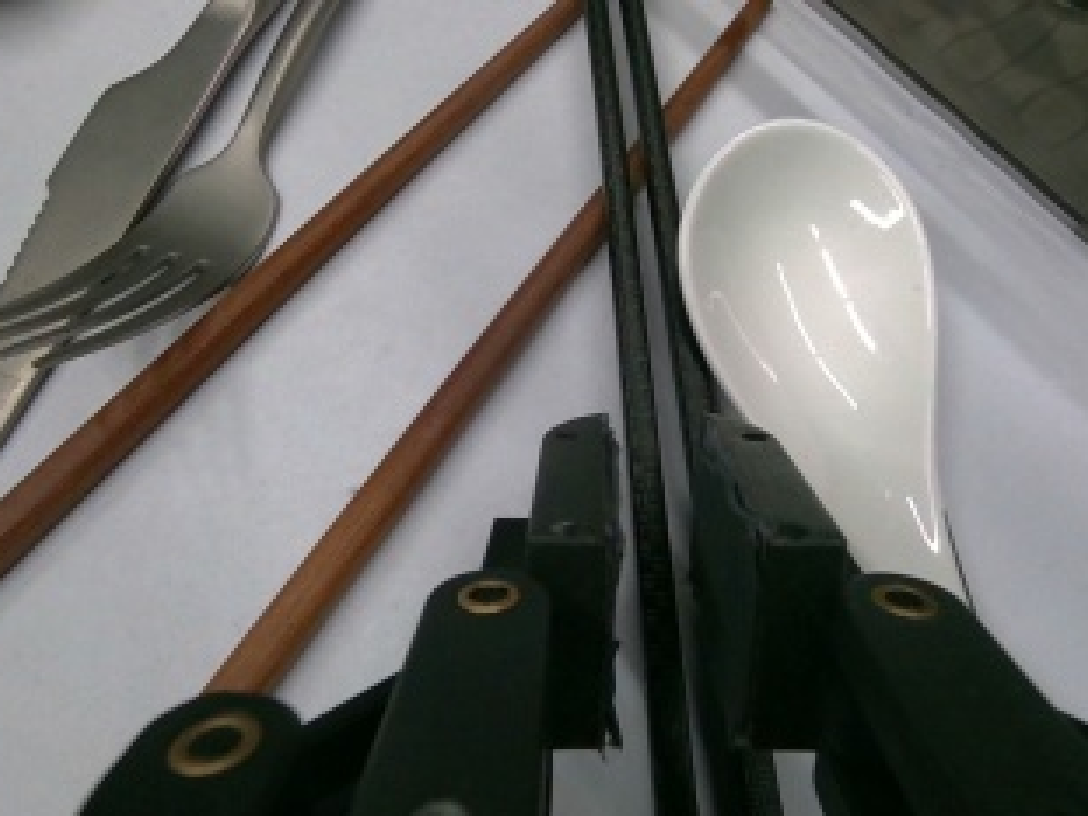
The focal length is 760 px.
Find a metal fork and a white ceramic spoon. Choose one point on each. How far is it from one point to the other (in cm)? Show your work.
Metal fork: at (183, 229), depth ≈ 13.8 cm
White ceramic spoon: at (816, 299), depth ≈ 12.8 cm
Difference in the image plane ≈ 11.3 cm
Depth difference = 13.8 - 12.8 = 1.0 cm
Distance = √(difference in the image plane² + depth difference²) = √(11.3² + 1.0²) = 11.3 cm
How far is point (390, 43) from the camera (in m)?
0.16
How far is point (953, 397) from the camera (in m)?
0.13
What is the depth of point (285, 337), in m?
0.13
